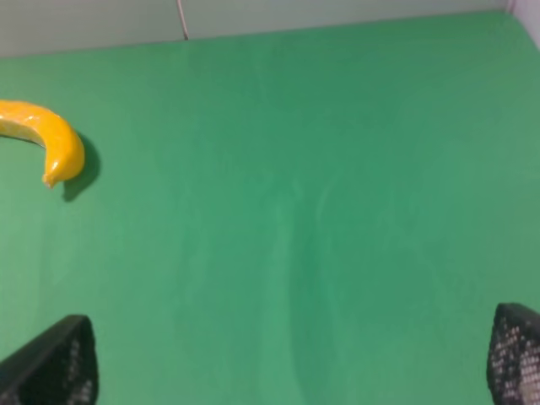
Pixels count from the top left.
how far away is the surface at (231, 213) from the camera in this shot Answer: 45.9 centimetres
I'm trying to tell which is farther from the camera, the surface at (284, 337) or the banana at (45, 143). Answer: the banana at (45, 143)
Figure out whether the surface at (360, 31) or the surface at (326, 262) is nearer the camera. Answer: the surface at (326, 262)
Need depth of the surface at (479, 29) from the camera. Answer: 63.0 centimetres
